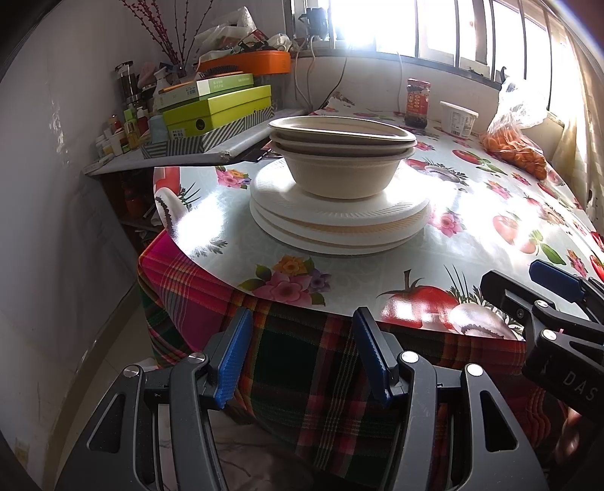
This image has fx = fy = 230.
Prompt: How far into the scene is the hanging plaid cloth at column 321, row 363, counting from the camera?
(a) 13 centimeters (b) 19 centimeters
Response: a

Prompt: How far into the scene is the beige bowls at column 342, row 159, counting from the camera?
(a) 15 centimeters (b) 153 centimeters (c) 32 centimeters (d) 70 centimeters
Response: a

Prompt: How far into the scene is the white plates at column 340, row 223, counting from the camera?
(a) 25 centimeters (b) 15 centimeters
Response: b

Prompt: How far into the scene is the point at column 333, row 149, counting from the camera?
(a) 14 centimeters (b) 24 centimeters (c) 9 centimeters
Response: a

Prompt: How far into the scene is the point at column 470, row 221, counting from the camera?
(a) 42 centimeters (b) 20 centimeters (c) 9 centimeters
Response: b

